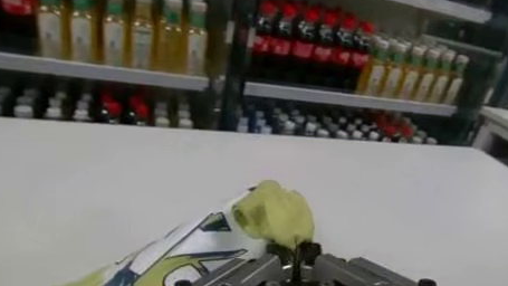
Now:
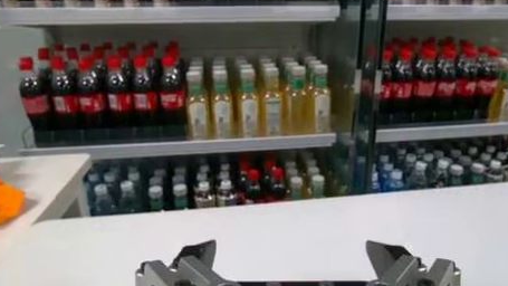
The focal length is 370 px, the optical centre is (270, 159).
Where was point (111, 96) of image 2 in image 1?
out of view
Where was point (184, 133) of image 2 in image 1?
[31, 47]
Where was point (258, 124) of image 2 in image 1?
[123, 53]
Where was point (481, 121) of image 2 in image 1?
[350, 91]
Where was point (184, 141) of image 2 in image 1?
[30, 56]
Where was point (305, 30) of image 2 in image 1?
out of view
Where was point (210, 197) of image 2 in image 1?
hidden
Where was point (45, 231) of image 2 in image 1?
out of view
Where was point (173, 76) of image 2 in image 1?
out of view
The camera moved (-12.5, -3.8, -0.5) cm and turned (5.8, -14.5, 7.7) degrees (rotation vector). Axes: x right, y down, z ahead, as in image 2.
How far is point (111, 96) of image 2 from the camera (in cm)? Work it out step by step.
Match in image 1: out of view, so can't triangulate
Depth by eye: about 98.4 cm
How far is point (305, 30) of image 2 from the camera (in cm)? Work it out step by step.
Match in image 1: out of view, so can't triangulate
Depth by eye: about 126.9 cm
